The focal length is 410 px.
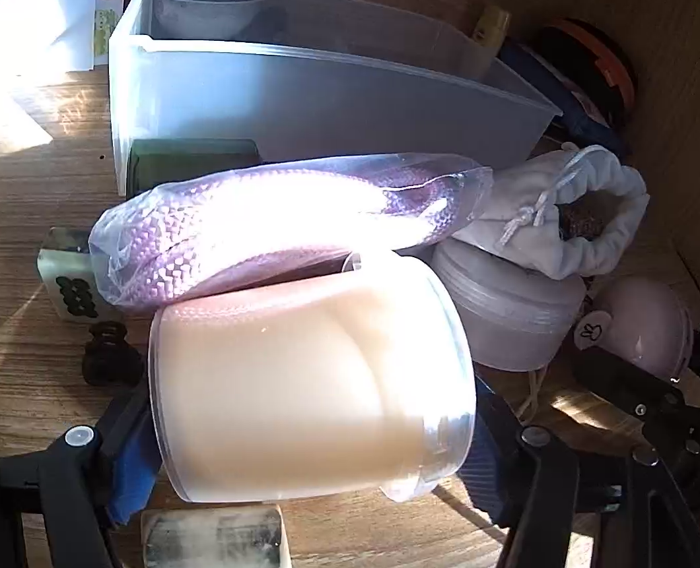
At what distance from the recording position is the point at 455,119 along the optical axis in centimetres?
20.4

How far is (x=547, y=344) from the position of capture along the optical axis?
13.7 centimetres

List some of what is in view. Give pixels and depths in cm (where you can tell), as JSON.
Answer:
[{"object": "clear plastic bin", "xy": [310, 88]}, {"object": "bagged purple cloth", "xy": [283, 227], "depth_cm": 9.0}, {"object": "pink case", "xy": [640, 326], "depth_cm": 13.5}, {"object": "dark hair clip", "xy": [111, 352], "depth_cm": 11.0}]

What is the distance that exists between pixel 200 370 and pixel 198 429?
1.2 centimetres

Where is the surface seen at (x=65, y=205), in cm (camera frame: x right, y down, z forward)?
(-13.2, -3.5, 15.3)

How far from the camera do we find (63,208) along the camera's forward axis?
0.152m

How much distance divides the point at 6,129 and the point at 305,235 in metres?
0.228

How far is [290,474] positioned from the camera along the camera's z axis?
0.260 ft

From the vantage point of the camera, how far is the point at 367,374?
0.082 m

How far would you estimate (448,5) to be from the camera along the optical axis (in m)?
0.389

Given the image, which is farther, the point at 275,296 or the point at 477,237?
the point at 477,237

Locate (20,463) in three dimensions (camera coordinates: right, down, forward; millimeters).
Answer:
(-69, 42, 60)

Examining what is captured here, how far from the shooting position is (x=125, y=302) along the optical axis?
0.087 metres

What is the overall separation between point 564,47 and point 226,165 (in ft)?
1.457

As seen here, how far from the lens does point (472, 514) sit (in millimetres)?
125

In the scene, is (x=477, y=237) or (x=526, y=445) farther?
(x=477, y=237)

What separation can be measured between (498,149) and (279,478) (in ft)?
0.747

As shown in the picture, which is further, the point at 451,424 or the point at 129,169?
the point at 129,169
